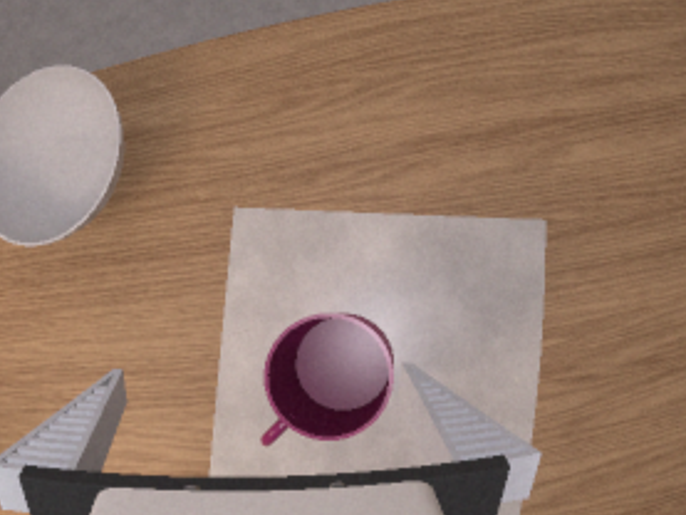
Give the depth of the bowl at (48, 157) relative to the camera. 52 centimeters
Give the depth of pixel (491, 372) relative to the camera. 46 centimeters
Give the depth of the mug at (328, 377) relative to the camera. 47 centimeters
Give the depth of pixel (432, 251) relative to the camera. 48 centimeters
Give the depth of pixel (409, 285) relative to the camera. 48 centimeters
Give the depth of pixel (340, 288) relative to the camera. 48 centimeters
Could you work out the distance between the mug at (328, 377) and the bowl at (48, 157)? 38 centimeters
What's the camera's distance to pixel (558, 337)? 46 centimeters
